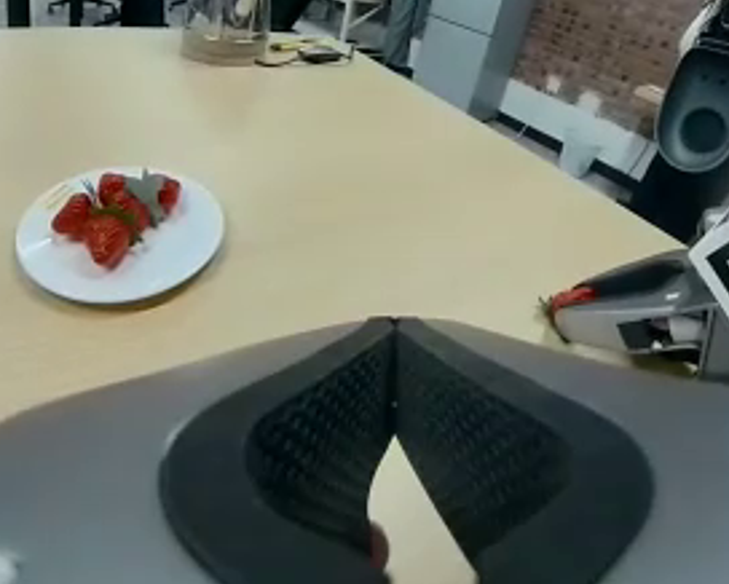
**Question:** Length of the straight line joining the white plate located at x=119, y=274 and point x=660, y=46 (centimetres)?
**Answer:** It comes to 286.7 cm.

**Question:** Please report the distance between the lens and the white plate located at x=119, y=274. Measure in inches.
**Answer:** The camera is 10.2 in from the white plate located at x=119, y=274.

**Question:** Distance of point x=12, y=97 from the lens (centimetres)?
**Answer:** Approximately 37.0 cm.

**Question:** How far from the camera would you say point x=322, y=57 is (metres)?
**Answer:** 0.682 m from the camera.

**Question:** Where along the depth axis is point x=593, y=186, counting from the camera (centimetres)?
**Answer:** About 232.4 cm from the camera.

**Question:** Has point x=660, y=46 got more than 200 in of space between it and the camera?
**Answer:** no

